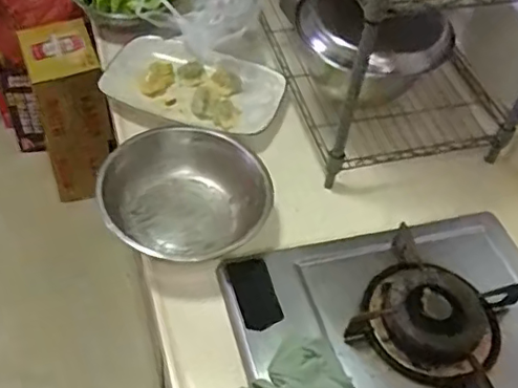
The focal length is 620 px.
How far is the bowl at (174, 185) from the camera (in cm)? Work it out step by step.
Endpoints: (96, 194), (274, 194)
True size ≈ 25.1 cm
Apparent size = 274 - 96 = 178 px
Distance from the camera = focal length · true size / apparent size = 620 · 25.1 / 178 = 87.4 cm
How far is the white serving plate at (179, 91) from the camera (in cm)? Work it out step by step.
Endpoints: (109, 62), (277, 113)
True size ≈ 29.4 cm
Apparent size = √((277 - 109)² + (113 - 62)²) = 176 px
Distance from the camera = focal length · true size / apparent size = 620 · 29.4 / 176 = 103.6 cm
